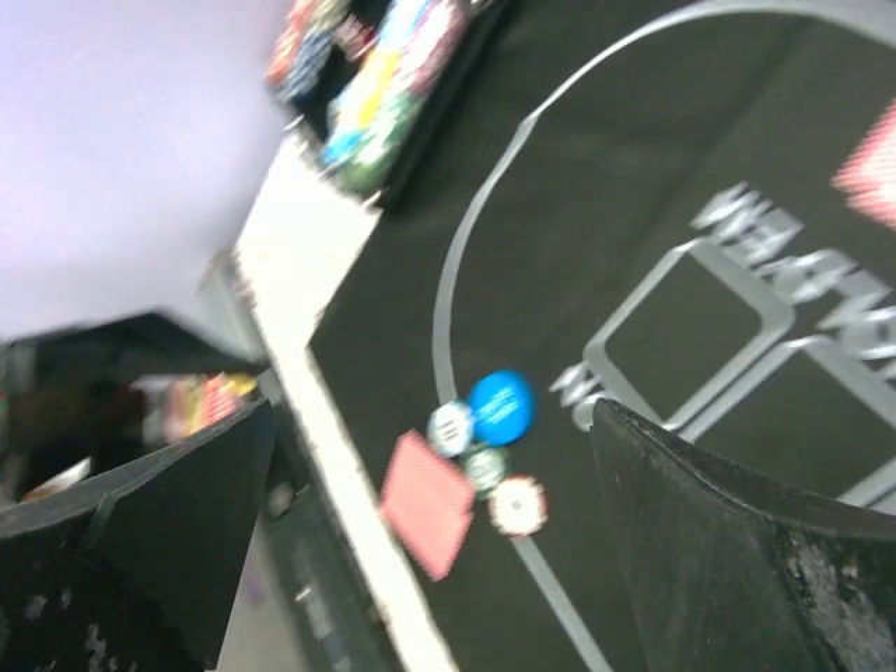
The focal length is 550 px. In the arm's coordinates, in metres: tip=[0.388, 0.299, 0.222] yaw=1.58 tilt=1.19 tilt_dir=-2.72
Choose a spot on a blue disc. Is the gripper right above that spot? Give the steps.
Blue disc: pixel (501, 402)
Going straight down, the gripper lands at: (718, 411)
Gap right in the image ~ -0.145 m
Gap up in the image ~ 0.010 m
Image right, in the arm's axes = (cos(yaw), sin(yaw)) = (cos(1.58), sin(1.58)) = (-0.009, 1.000)
Image up, in the arm's axes = (-sin(yaw), cos(yaw)) = (-1.000, -0.009)
Move = gap right * image right + gap up * image up = -0.145 * (-0.009, 1.000) + 0.010 * (-1.000, -0.009) = (-0.009, -0.145) m
New position = tip + move = (0.388, 0.299) + (-0.009, -0.145) = (0.379, 0.154) m
Distance to move = sqrt((-0.009)**2 + (-0.145)**2) = 0.145 m
Lined up (within 0.02 m)? 0.145 >= 0.02, so no
